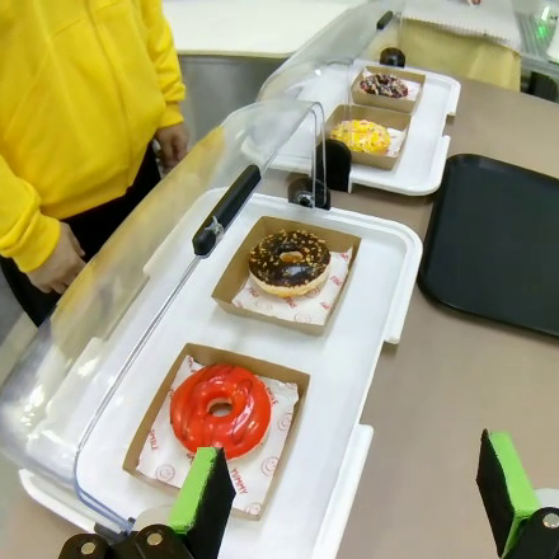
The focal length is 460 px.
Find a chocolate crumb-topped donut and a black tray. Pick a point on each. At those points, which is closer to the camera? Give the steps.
Chocolate crumb-topped donut: pixel (289, 263), depth ≈ 51.8 cm
Black tray: pixel (515, 254), depth ≈ 57.9 cm
Comparison: 51.8 < 57.9
Closer: chocolate crumb-topped donut
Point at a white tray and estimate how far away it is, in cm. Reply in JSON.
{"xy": [416, 174], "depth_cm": 67.4}
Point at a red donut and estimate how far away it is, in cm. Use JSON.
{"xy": [219, 384], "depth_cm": 40.8}
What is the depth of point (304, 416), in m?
0.428
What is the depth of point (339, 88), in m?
0.853
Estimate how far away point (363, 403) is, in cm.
42.5
